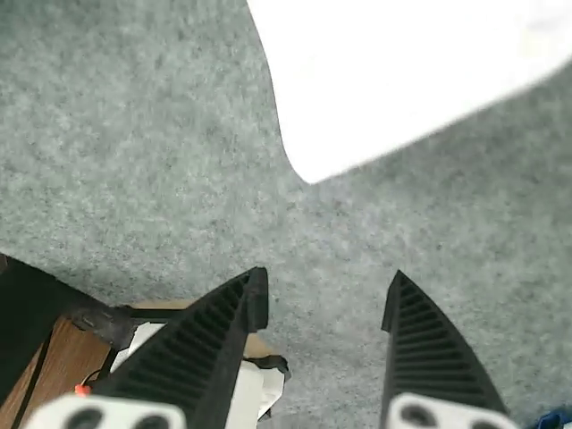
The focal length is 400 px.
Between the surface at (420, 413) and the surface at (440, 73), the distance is 11.2 centimeters.
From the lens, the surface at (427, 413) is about 7.3 centimeters away.
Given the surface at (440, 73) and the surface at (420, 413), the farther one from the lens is the surface at (440, 73).
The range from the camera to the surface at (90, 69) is 15.1 centimeters.
